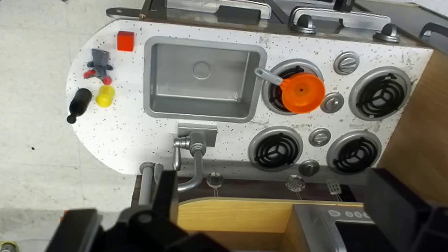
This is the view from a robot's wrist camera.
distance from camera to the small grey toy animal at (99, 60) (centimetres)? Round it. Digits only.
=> 71
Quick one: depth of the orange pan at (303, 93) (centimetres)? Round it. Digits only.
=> 75
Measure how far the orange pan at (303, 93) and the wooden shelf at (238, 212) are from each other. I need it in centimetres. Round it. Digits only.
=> 29
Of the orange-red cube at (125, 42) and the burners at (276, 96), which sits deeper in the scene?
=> burners
